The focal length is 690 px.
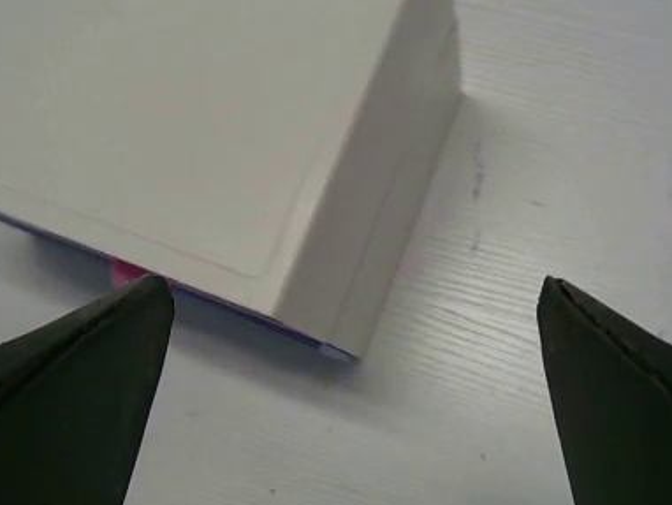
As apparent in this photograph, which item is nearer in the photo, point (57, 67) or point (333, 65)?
point (333, 65)

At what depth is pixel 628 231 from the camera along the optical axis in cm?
36.4

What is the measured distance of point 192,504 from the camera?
38.0 centimetres

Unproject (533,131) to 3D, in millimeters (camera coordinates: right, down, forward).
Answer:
(115, -70, 390)

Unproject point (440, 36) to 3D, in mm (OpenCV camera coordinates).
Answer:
(48, -100, 311)

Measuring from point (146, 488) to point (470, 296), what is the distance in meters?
0.20

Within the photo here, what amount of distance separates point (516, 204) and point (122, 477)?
0.969ft

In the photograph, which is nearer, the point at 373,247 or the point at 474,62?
the point at 373,247

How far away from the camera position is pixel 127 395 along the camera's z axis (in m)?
0.13

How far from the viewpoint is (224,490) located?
1.240 ft

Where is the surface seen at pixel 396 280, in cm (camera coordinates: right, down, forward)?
(3.4, 1.5, 38.5)

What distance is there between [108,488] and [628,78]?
0.37 m

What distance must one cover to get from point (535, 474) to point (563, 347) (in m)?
0.24

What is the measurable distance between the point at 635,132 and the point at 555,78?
57 millimetres

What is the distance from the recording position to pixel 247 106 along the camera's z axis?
0.823 feet

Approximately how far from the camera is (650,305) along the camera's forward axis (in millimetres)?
352

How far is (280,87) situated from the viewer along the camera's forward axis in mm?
250

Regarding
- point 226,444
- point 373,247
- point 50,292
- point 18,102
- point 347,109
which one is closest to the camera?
point 347,109

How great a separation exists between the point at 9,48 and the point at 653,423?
27.8 centimetres

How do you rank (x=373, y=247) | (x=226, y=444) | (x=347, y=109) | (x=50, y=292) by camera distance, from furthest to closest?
(x=50, y=292)
(x=226, y=444)
(x=373, y=247)
(x=347, y=109)

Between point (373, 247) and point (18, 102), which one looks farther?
point (373, 247)

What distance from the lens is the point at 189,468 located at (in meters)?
0.39

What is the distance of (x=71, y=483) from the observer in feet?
0.35
